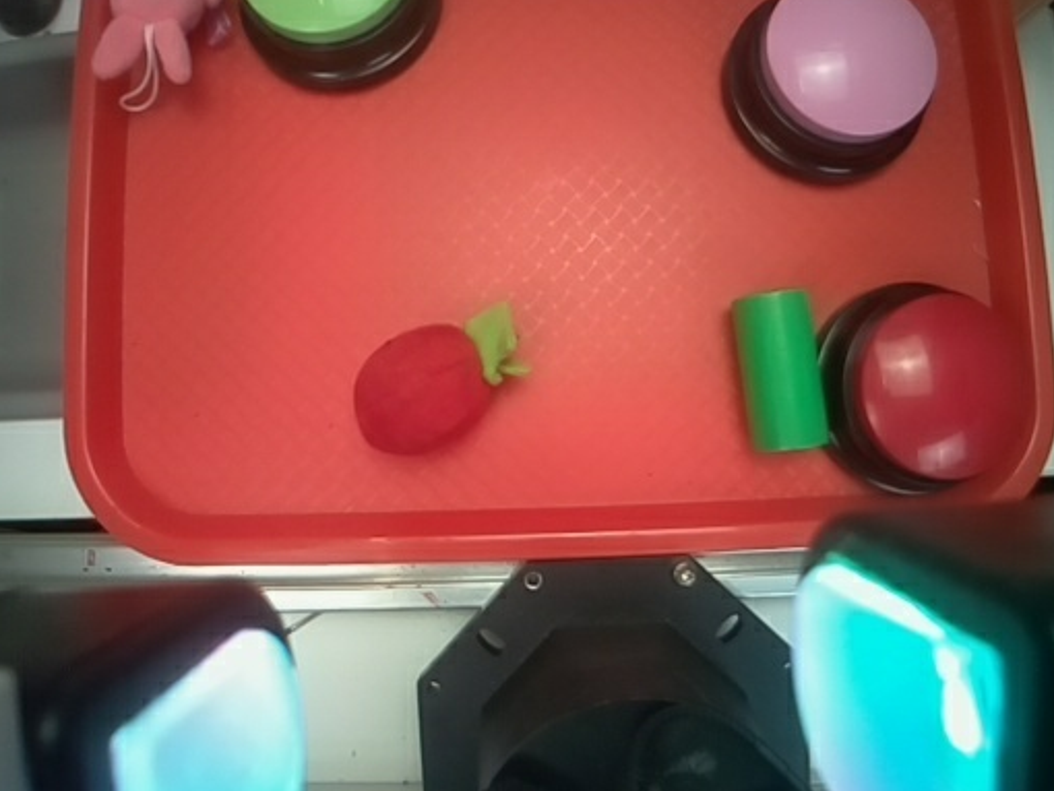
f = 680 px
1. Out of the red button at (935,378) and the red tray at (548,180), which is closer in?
the red button
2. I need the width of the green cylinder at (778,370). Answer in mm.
approx. 29 millimetres
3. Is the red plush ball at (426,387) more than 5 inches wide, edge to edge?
no
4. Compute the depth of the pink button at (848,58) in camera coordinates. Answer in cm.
approx. 26.7 centimetres
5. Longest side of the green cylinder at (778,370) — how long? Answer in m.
approx. 0.063 metres
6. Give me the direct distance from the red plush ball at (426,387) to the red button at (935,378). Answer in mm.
approx. 192 millimetres
